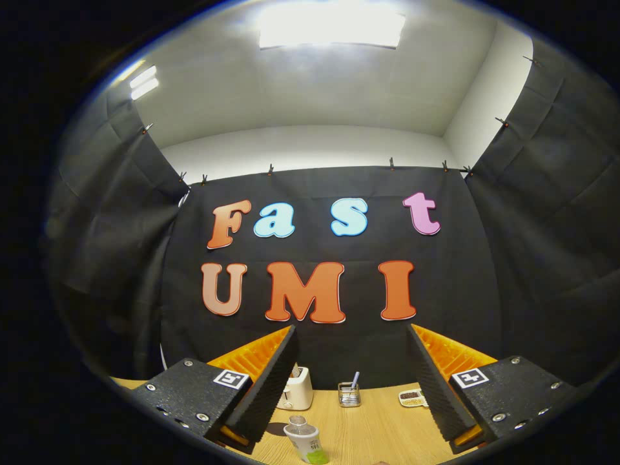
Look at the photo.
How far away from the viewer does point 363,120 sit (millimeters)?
2279 millimeters

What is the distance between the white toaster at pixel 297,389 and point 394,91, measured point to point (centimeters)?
289.9 centimeters

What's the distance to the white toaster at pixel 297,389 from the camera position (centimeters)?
49.2 centimeters

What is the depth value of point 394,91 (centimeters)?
175.9 centimeters

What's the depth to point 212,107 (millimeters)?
2130 millimeters

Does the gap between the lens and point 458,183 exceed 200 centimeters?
No

